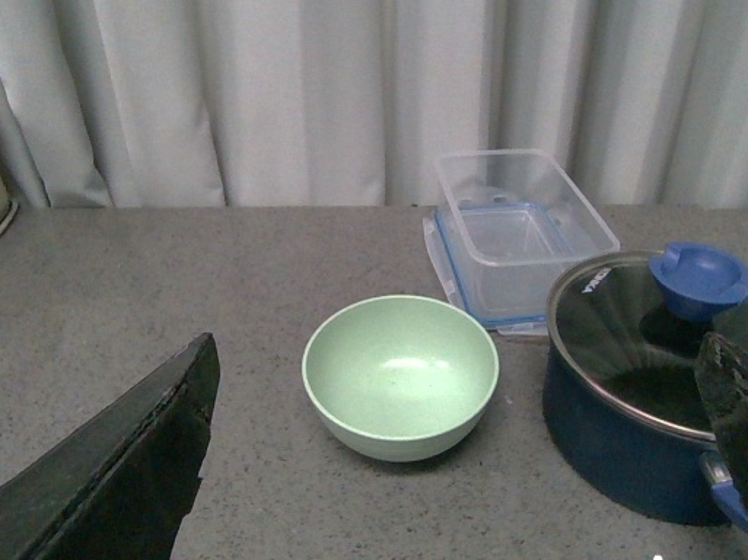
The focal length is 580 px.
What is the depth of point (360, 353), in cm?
44.4
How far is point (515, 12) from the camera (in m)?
0.619
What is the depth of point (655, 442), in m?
0.319
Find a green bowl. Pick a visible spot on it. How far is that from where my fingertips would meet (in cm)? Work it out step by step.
Where the fingertips would meet: at (444, 347), depth ≈ 10.0 cm
Green bowl: at (398, 374), depth ≈ 44.7 cm
Forward = object depth - fingertip depth = 44.7 - 10.0 = 34.7 cm
Right of the fingertips ≈ -0.8 cm
Down from the fingertips ≈ 9.8 cm
Distance = √(forward² + right² + down²) = √(34.7² + (-0.8)² + 9.8²) = 36.1 cm
